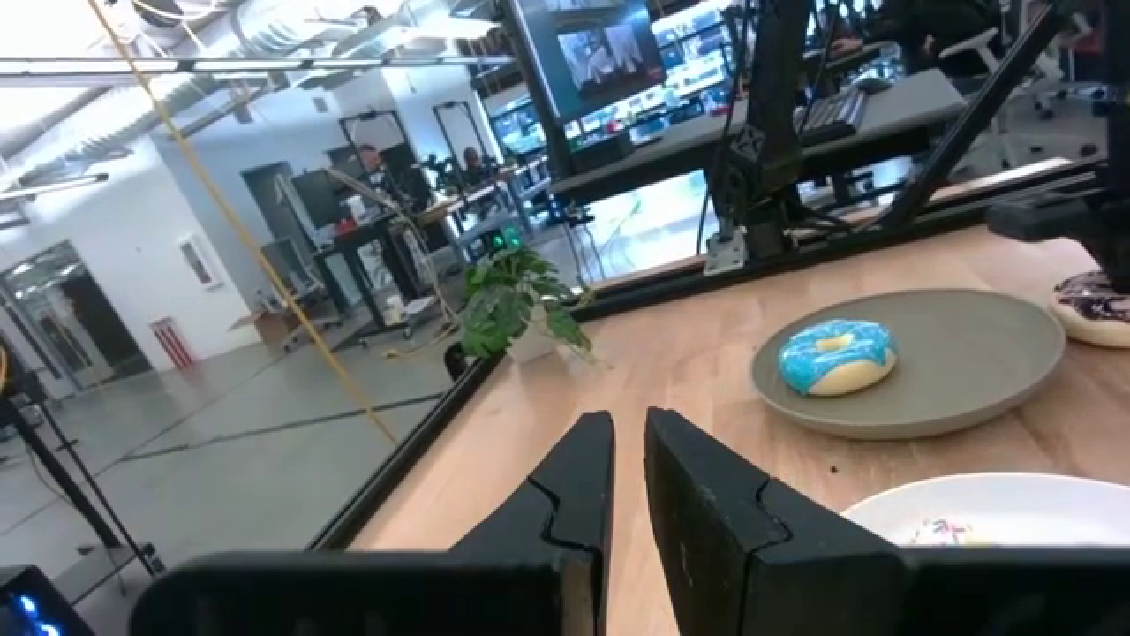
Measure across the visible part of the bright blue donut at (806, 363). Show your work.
Real span ≈ 8.1 cm
Opposite edges: (781, 369), (889, 330)
Apparent span = sqrt((889 - 781)^2 + (369 - 330)^2) = 115 px
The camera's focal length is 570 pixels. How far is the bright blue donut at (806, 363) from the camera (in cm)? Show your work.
Distance = focal length * real span / apparent span = 570 * 8.1 / 115 = 40.1 cm
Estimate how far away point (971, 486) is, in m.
0.28
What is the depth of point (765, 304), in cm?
61.0
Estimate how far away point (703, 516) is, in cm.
7.1
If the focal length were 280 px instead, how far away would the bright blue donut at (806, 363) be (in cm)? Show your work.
Distance = focal length * real span / apparent span = 280 * 8.1 / 115 = 19.7 cm
